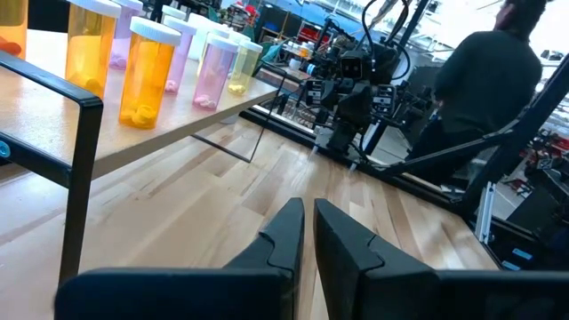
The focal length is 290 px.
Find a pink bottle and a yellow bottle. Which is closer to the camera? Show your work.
Pink bottle: at (222, 47), depth ≈ 23.8 cm
Yellow bottle: at (93, 13), depth ≈ 16.1 cm
Depths: 16.1 < 23.8
Closer to the camera: yellow bottle
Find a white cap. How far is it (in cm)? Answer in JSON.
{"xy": [147, 28], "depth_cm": 15.2}
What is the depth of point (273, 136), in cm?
73.2
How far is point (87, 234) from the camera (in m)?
0.269
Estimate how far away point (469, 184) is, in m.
0.719
